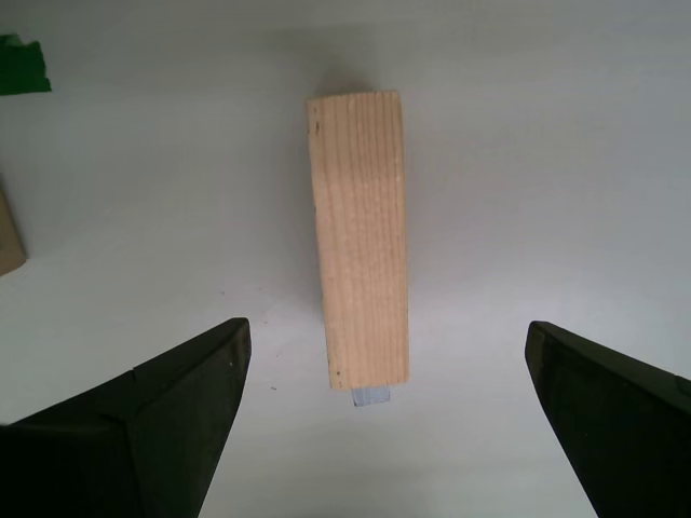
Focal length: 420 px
From the viewpoint, the point at (430, 444) is farther than the point at (523, 43) by approximately 2.9 in.
The front-to-back separation from the point at (446, 51) back to the point at (338, 485) is 3.2 in.
Between the point at (356, 300) and the point at (610, 406), the nearer to the camera turns out to be the point at (610, 406).
The estimated depth of the point at (669, 26) from the camera is 8.0 in.
